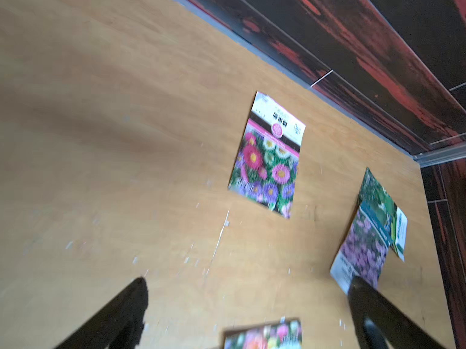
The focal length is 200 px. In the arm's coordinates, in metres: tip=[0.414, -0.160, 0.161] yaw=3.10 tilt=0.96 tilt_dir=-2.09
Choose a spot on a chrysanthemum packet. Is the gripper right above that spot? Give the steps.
Chrysanthemum packet: pixel (264, 174)
Going straight down, the gripper lands at: (165, 266)
Offset right in the picture ≈ 0.129 m
Offset up in the picture ≈ 0.116 m
Picture right, in the arm's axes = (cos(yaw), sin(yaw)) = (cos(3.10), sin(3.10)) = (-0.999, 0.042)
Picture up, in the arm's axes = (-sin(yaw), cos(yaw)) = (-0.042, -0.999)
Move = offset right × picture right + offset up × picture up = 0.129 × (-0.999, 0.042) + 0.116 × (-0.042, -0.999) = (-0.134, -0.110) m
New position = tip + move = (0.414, -0.160) + (-0.134, -0.110) = (0.280, -0.270) m
Length of the move = √((-0.134)² + (-0.110)²) = 0.173 m
Lined up (within 0.02 m)? 0.173 ≥ 0.02, so no
